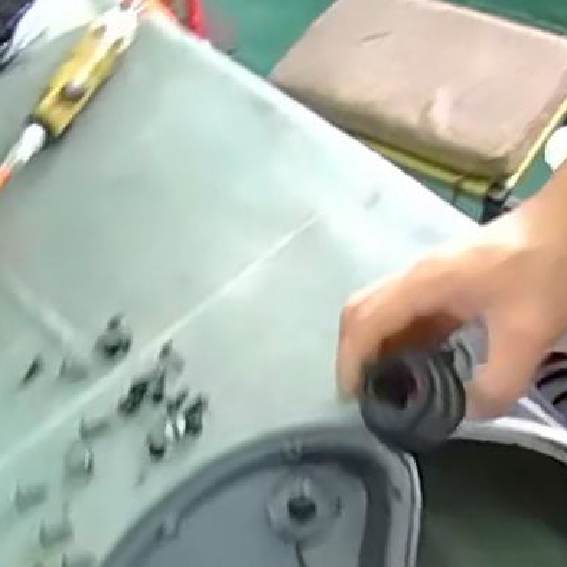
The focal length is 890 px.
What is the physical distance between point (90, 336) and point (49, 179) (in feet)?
0.565

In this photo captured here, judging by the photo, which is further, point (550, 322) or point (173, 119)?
point (173, 119)

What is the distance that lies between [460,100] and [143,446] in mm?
654

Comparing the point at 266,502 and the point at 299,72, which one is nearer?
the point at 266,502

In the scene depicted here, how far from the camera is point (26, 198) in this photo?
0.750 meters

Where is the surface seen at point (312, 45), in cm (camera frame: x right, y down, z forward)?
(3.7, -31.3, 116.3)

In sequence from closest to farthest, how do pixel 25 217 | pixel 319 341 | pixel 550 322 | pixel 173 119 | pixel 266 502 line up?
pixel 550 322 → pixel 266 502 → pixel 319 341 → pixel 25 217 → pixel 173 119

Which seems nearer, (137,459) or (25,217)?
(137,459)

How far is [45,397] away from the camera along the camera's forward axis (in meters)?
0.647

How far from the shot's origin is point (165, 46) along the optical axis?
88.2 cm

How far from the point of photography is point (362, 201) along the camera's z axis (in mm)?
742

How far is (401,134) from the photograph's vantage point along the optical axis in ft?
3.449

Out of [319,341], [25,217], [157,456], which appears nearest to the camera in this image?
[157,456]

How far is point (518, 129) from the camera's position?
1041mm

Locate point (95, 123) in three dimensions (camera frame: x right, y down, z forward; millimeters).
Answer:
(-172, -147, 807)

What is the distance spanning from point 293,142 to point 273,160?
1.20 inches

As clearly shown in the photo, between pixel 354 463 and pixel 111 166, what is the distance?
1.257 feet

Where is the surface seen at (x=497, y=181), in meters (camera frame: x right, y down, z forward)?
(0.245, -0.118, 1.021)

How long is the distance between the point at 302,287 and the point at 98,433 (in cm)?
19.3

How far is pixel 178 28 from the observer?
91.1 centimetres

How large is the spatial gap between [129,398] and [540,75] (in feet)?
2.305

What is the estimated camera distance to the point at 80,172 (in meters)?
0.775

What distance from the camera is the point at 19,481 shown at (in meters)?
0.607
